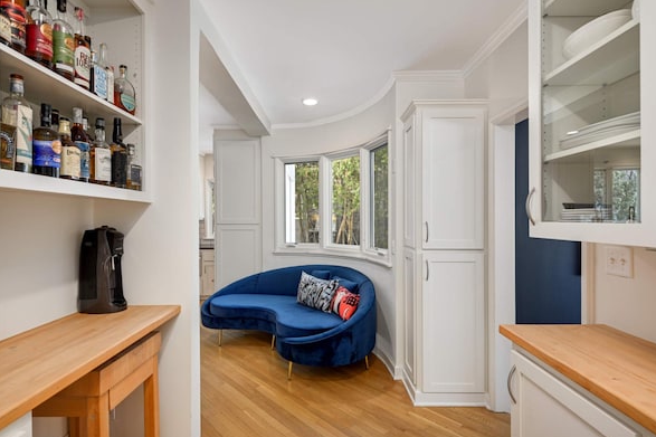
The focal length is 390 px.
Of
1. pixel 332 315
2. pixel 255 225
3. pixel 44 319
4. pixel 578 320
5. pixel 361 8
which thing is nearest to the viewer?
pixel 44 319

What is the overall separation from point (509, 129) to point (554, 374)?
70.1 inches

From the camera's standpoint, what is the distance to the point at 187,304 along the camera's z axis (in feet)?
6.05

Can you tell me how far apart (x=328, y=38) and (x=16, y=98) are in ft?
6.07

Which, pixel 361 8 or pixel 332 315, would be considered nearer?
pixel 361 8

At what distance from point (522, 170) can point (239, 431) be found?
2559 millimetres

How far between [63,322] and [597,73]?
7.16 ft

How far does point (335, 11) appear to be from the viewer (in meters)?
2.17

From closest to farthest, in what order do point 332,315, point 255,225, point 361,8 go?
1. point 361,8
2. point 332,315
3. point 255,225

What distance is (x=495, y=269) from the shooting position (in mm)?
2569

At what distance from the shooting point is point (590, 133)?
4.16ft

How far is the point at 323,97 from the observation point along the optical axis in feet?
12.5

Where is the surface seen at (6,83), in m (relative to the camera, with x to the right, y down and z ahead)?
(-1.07, -0.45, 1.27)

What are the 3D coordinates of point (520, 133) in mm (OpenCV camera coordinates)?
(1343, -595, 2745)

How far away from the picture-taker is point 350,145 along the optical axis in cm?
426

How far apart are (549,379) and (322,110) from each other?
11.6ft

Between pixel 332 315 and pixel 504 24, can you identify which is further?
pixel 332 315

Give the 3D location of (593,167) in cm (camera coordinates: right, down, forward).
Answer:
(86, -17, 128)

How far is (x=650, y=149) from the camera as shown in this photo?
978 mm

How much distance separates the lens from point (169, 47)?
6.06ft

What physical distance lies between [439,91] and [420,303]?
166 centimetres

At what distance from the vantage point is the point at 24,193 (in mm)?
1436

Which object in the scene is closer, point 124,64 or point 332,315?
point 124,64
